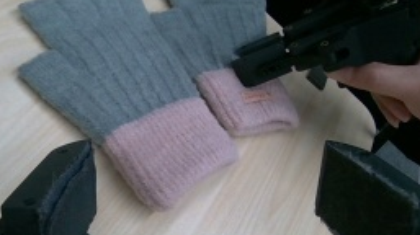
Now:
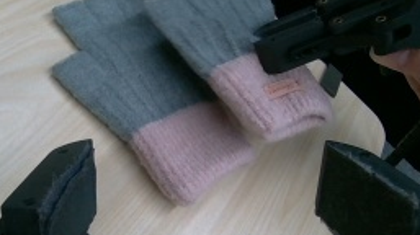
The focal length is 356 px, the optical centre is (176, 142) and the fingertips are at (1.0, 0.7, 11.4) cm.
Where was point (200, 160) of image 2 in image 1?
[178, 162]
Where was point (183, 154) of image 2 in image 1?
[160, 156]
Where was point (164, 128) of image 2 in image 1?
[139, 129]
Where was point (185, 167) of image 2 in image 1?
[162, 170]
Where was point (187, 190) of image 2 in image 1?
[163, 195]
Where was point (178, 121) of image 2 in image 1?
[155, 121]
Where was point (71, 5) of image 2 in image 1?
[39, 1]
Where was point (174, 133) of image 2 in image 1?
[151, 134]
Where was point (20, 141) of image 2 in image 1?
out of view
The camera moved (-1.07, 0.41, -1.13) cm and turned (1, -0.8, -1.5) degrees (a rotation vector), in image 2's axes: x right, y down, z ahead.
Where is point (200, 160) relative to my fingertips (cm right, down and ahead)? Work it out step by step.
Match in image 1: (178, 162)
Lens distortion: small
Without the rotation = (178, 162) rotated by (-1, 0.8, 1.5) degrees = (182, 168)
Parallax in x = 182 - 200 = -18 px
Pixels from centre = 182 - 176 = 6 px
Depth = (focal length * move right - pixels from centre * move ahead) / parallax = (356 * (-1.07) - 6 * (-1.13)) / (-18) = (-380.92 - (-6.78)) / (-18) = -374.14 / (-18) = 20.8 cm
Right of the camera = (x - centre x) * depth / focal length = (200 - 176) * 20.8 / 356 = 1.4 cm
Down from the camera = (y - centre y) * depth / focal length = (160 - 142) * 20.8 / 356 = 1.1 cm
From the fingertips = (right, down, depth) - fingertips = (1.4, 1.1, 20.8) - (1.0, 0.7, 11.4) = (0.4, 0.4, 9.4) cm
Would closing now pinch that exact spot? no
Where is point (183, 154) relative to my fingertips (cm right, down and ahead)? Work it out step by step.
Match in image 1: (160, 156)
Lens distortion: small
Without the rotation = (160, 156) rotated by (-1, 0.8, 1.5) degrees = (165, 162)
Parallax in x = 165 - 183 = -18 px
Pixels from centre = 165 - 176 = -11 px
Depth = (focal length * move right - pixels from centre * move ahead) / parallax = (356 * (-1.07) - (-11) * (-1.13)) / (-18) = (-380.92 - 12.43) / (-18) = -393.35 / (-18) = 21.9 cm
Right of the camera = (x - centre x) * depth / focal length = (183 - 176) * 21.9 / 356 = 0.4 cm
Down from the camera = (y - centre y) * depth / focal length = (154 - 142) * 21.9 / 356 = 0.7 cm
From the fingertips = (right, down, depth) - fingertips = (0.4, 0.7, 21.9) - (1.0, 0.7, 11.4) = (-0.6, 0.0, 10.5) cm
Would closing now pinch that exact spot? no
